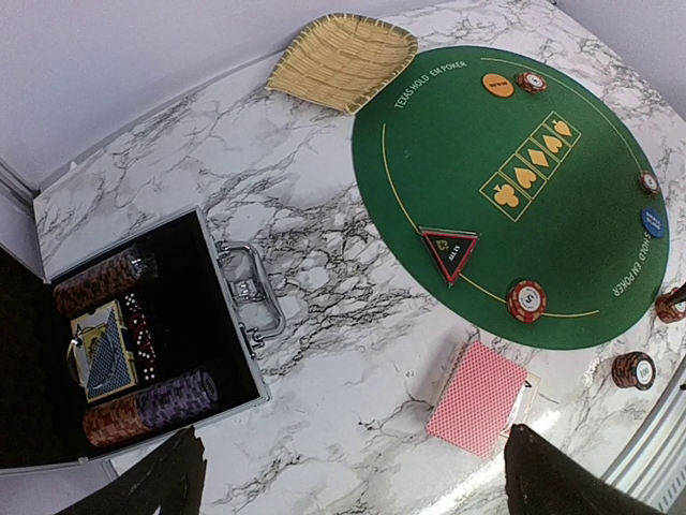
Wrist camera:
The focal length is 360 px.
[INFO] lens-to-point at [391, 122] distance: 428 millimetres
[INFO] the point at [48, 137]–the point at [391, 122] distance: 479 millimetres
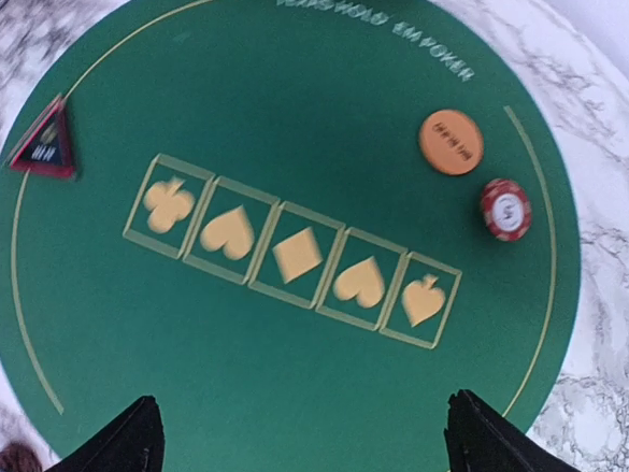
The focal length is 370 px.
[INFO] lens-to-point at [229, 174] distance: 233 millimetres
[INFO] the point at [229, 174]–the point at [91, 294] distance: 124 millimetres
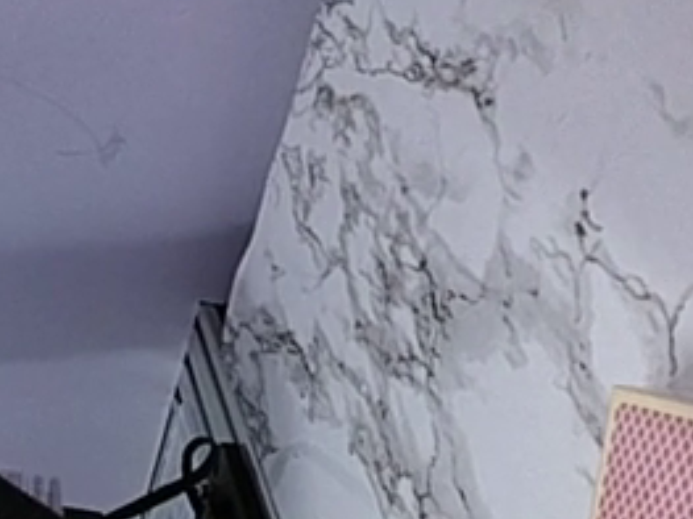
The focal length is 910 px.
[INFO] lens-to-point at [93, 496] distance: 671 millimetres
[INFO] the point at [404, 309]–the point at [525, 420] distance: 90 millimetres
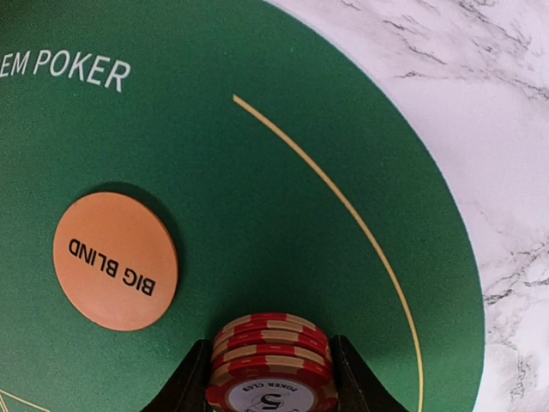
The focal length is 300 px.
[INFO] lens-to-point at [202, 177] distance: 91 millimetres
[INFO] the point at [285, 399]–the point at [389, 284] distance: 53 millimetres
